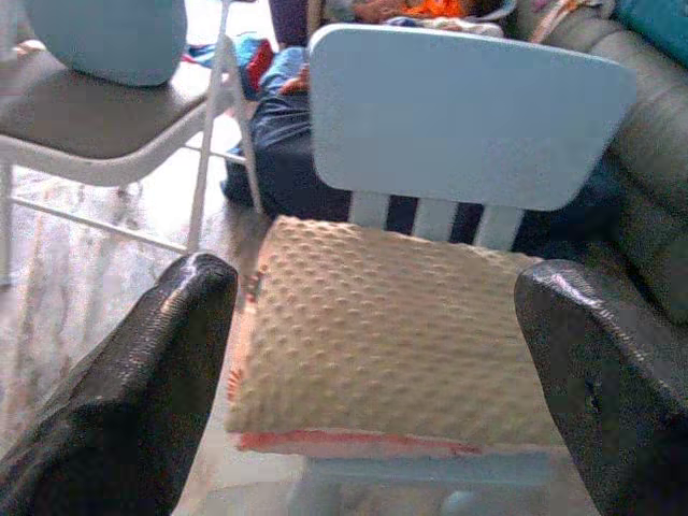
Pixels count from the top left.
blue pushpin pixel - not visible
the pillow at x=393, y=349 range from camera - 44 centimeters
